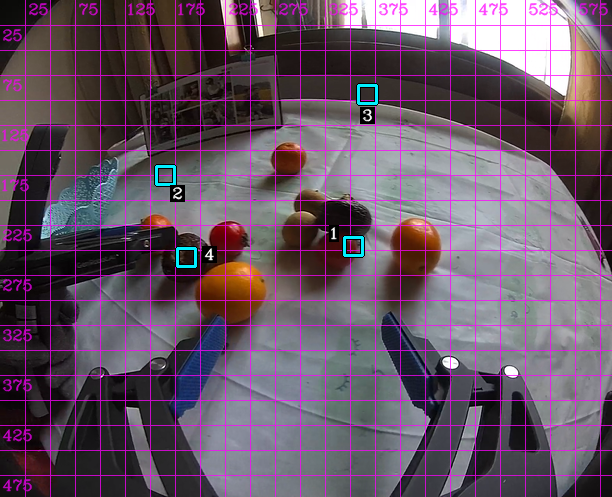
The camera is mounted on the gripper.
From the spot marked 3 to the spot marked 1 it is 25.7 inches.
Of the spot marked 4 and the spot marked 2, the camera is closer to the spot marked 4.
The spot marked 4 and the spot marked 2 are 9.0 inches apart.
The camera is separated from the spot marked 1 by 6.1 inches.
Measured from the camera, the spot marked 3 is 22.6 inches away.
